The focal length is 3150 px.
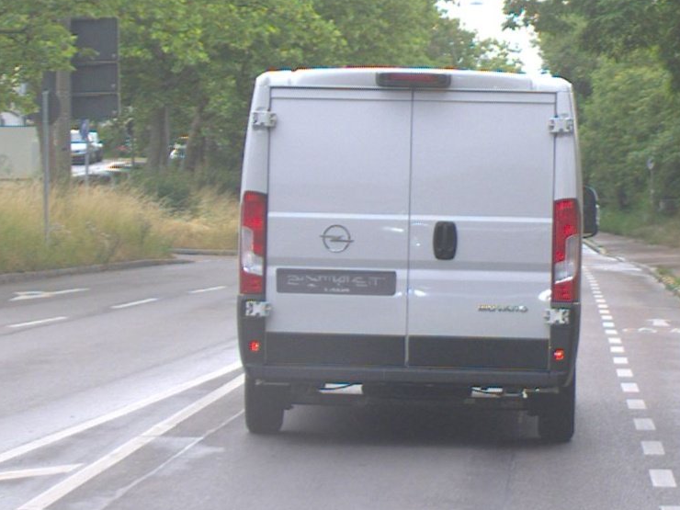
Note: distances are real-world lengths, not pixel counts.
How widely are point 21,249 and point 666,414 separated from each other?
29.9 m

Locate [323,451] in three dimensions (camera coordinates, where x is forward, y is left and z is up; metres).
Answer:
(17.64, 0.09, -1.09)

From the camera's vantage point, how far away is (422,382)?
18.0 m

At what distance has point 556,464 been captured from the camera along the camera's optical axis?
17084 mm

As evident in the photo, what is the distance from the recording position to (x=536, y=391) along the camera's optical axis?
1803cm

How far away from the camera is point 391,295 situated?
59.1 ft

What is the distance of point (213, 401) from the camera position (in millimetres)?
21206

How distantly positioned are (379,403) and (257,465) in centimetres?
228

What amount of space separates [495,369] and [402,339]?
0.56 m

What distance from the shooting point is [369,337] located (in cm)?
1796

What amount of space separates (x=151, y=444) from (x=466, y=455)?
1.76 metres

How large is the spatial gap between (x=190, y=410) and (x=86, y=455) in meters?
3.40

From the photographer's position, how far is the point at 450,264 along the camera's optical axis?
58.8 ft

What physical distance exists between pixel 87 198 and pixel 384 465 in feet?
143

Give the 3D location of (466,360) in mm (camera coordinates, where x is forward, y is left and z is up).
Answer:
(17931, -719, -597)

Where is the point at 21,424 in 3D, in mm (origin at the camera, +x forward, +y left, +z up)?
(18828, 1905, -1007)

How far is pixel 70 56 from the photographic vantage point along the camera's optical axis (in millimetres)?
51242

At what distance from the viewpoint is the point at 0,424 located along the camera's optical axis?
18.8m
